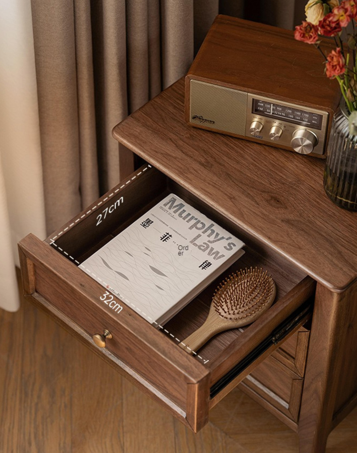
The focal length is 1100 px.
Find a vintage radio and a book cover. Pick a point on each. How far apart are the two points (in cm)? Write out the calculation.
Vintage radio: pixel (262, 87), depth ≈ 167.6 cm
Book cover: pixel (164, 258), depth ≈ 170.7 cm
Offset in the image plane ≈ 30.1 cm
Depth offset = 170.7 - 167.6 = 3.1 cm
Total distance = √(offset in the image plane² + depth offset²) = √(30.1² + 3.1²) = 30.3 cm
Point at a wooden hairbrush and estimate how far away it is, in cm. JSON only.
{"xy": [234, 305], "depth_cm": 165.2}
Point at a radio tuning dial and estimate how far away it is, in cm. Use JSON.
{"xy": [304, 141], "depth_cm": 168.7}
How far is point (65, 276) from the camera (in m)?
1.59
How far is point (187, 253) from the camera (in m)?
1.71
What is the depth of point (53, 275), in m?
1.62
